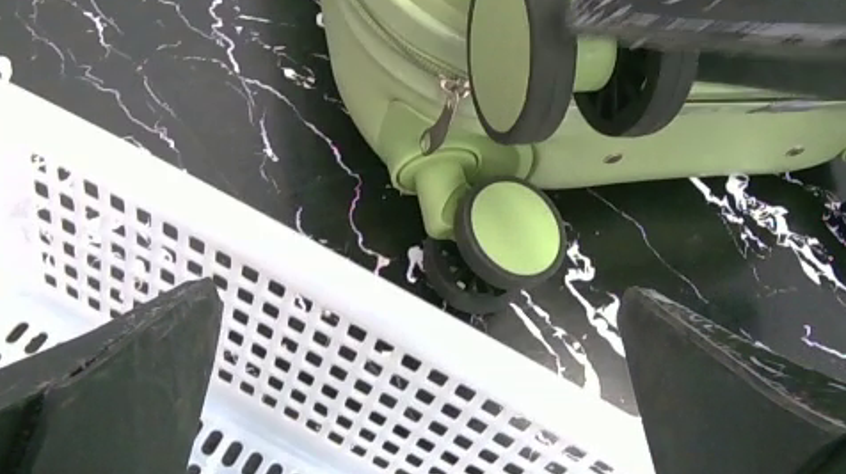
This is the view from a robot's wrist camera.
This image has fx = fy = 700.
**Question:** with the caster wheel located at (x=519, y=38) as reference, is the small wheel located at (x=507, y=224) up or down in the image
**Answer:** Down

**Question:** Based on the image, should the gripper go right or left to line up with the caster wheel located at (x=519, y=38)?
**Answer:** Right

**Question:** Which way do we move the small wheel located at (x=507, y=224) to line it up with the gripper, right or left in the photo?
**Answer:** Left

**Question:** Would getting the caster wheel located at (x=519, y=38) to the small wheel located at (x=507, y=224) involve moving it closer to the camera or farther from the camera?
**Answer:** Farther

